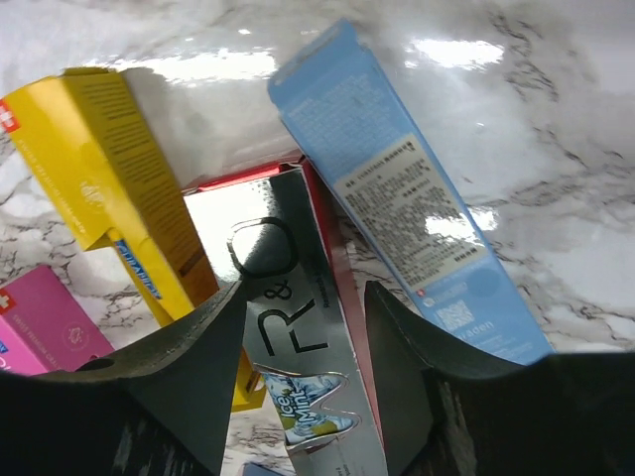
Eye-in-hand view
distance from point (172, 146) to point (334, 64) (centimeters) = 8.8
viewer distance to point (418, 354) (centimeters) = 7.9
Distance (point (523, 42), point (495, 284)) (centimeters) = 9.2
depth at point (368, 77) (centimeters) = 12.7
